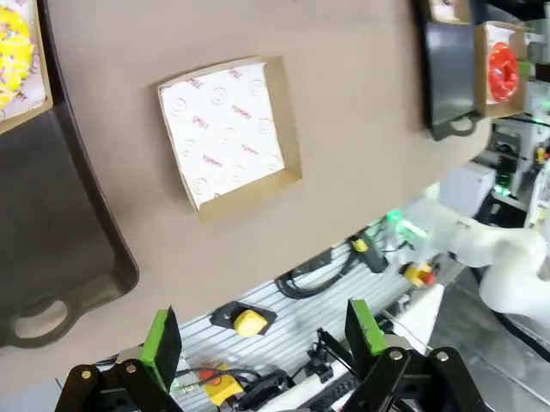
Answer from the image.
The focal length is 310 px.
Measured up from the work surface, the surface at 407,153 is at 0 millimetres.
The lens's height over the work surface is 307 millimetres.
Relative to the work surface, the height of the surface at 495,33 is 139 millimetres.
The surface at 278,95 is 17 millimetres above the work surface.
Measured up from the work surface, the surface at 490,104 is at 131 millimetres.
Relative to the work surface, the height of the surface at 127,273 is 17 millimetres.
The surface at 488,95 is 129 millimetres above the work surface.
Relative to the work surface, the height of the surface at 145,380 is 239 millimetres.
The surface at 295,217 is 0 millimetres above the work surface.
